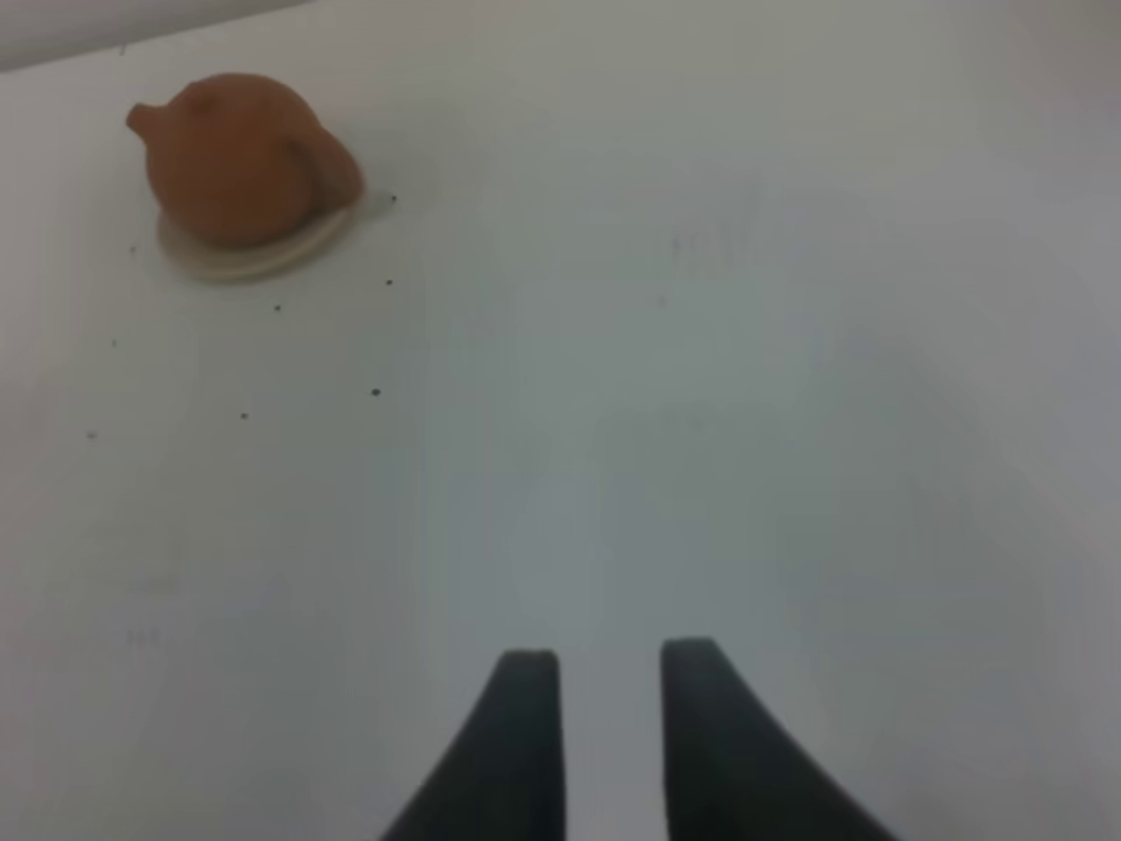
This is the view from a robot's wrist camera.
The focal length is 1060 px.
i wonder if the brown teapot is wider than 15 centimetres
Return a boolean.
=> false
I'd like the distance from the camera to the brown teapot.
=> Roughly 50 centimetres.
